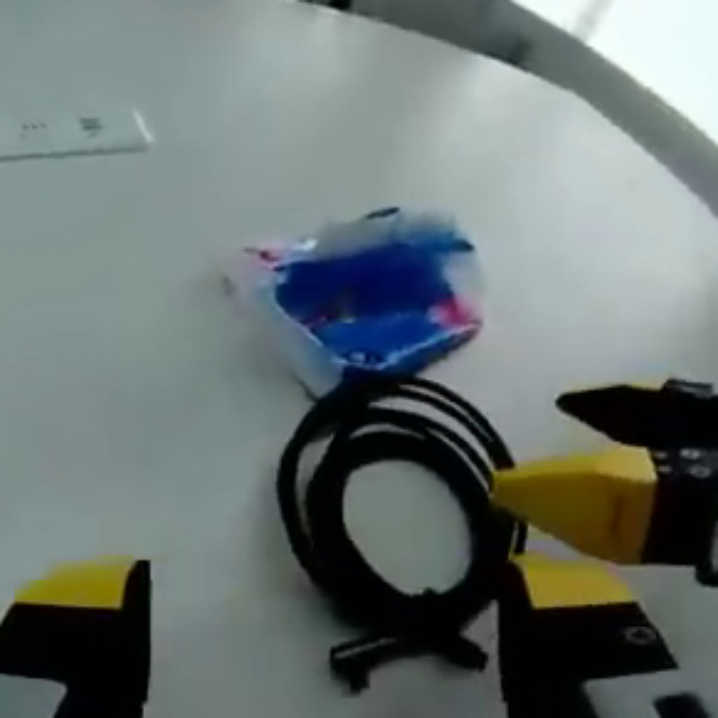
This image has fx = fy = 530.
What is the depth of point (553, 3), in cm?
210.5
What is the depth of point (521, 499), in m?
0.13
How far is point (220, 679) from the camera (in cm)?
13.9
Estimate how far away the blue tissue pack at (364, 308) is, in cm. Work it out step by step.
True size ≈ 7.4 cm
Edges: (339, 222), (384, 374)
Size in the image = √((384 - 339)² + (374 - 222)²) = 159 px
Distance from the camera = focal length × true size / size in the image = 530 × 7.4 / 159 = 24.7 cm
